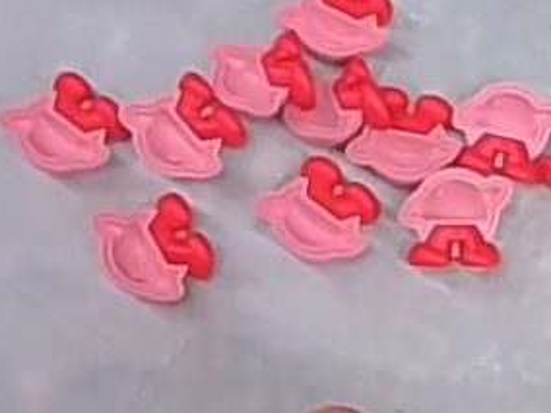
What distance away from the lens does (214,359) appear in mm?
389

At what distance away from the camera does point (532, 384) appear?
390mm

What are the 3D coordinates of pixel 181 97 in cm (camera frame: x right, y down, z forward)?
(-3.3, -3.8, 40.0)

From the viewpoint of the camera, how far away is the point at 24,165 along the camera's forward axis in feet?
1.334

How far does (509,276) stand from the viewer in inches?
15.70

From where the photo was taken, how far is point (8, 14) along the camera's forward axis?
1.400 feet

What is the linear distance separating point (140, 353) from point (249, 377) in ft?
0.122

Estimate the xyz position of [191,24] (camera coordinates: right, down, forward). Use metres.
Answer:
(-0.031, -0.067, 0.422)

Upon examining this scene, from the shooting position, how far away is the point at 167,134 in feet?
1.313

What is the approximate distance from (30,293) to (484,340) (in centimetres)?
15.5

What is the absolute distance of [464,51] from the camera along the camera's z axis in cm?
41.8

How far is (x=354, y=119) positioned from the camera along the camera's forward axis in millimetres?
394

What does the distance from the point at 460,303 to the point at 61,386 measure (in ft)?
0.450

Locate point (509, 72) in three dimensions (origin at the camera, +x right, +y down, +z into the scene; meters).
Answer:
(0.086, -0.049, 0.415)

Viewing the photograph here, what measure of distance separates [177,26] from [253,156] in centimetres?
5.7

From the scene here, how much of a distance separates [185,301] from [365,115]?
0.289 feet

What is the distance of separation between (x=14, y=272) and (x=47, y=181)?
3.3cm

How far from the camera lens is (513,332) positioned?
0.395 m
